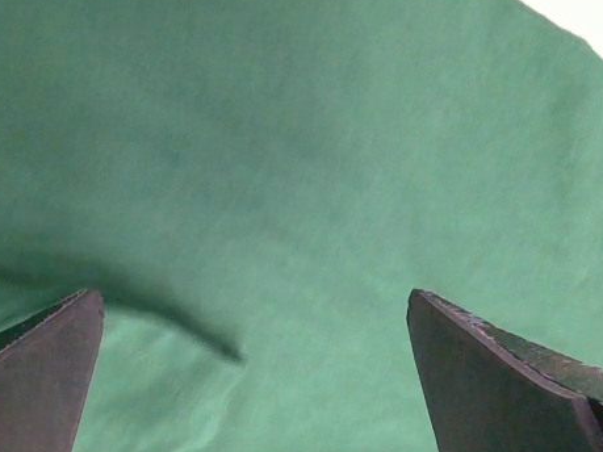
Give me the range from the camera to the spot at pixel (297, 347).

Maybe 22.7 centimetres.

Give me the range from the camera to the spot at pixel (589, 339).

Maybe 29.7 centimetres.

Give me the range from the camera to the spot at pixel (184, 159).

Maybe 17.5 centimetres.

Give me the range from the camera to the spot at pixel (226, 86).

Maybe 17.0 centimetres.

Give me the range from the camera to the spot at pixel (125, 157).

Maybe 16.7 centimetres.

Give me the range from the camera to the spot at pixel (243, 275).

Maybe 20.2 centimetres.

